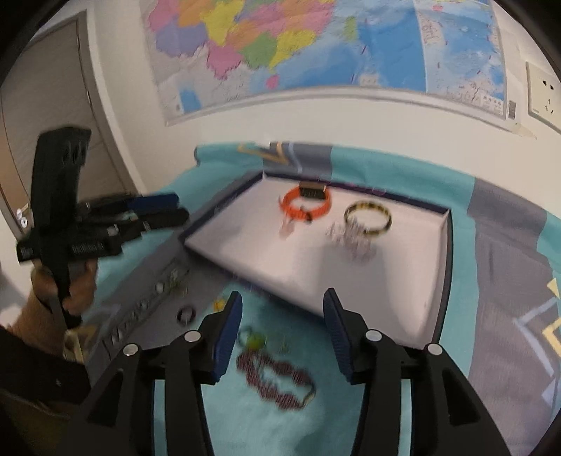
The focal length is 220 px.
Please report the distance between the lens and the spot at pixel [361, 95]. I need it in metres. No need to be exact. Digits only. -> 0.26
the camera and the tray at [403, 280] less than 0.3 m apart? True or false? -> true
Now determine: the spot at pixel [278, 400] or the spot at pixel [237, 357], which is farther from the camera? -> spot at pixel [237, 357]
what's the gap in depth from the spot at pixel [359, 360] to the spot at pixel [297, 255]
I need it in metres. No need to be exact. Digits only. -> 0.17
Out of the spot at pixel [286, 398] and the spot at pixel [441, 141], which one is the farther away? -> spot at pixel [441, 141]
Distance between the tray at [403, 280] and the spot at pixel [278, 400] please
I need it in metres. No need to be exact. Digits only. -> 0.15
